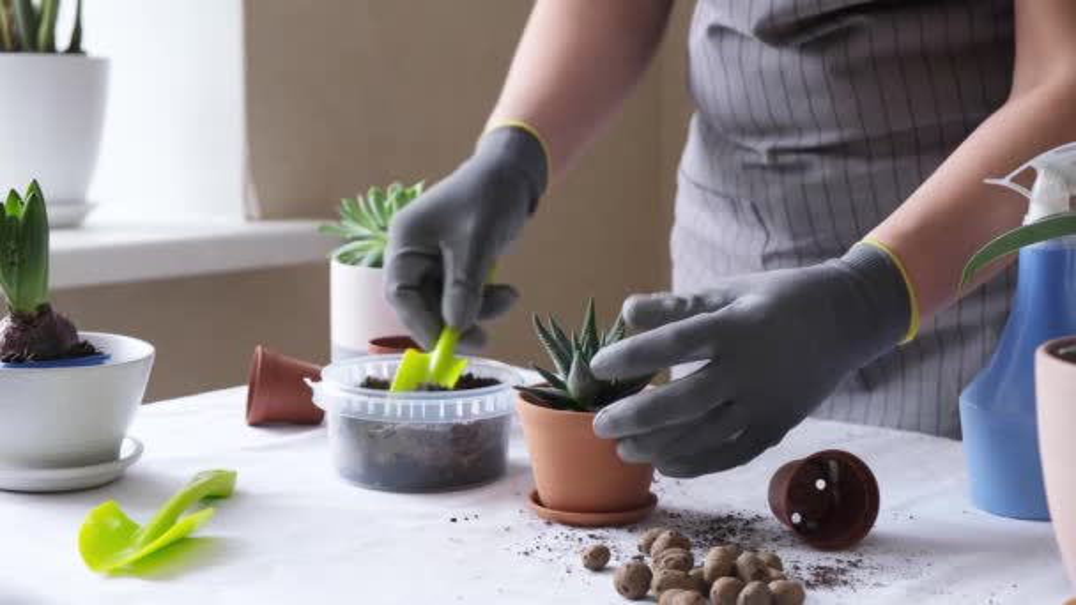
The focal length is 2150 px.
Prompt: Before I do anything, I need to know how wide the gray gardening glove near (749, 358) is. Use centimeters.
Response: Somewhere near 9.8 centimeters.

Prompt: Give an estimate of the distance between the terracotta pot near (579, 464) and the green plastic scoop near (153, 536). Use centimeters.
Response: About 25.9 centimeters, straight-line.

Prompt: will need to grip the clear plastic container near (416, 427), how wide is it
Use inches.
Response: Approximately 4.6 inches.

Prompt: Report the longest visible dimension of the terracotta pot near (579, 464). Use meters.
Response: 0.098 meters.

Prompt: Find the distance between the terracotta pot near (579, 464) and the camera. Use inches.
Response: Roughly 51.5 inches.

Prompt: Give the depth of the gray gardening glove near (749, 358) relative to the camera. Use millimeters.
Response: That's 1321 millimeters.

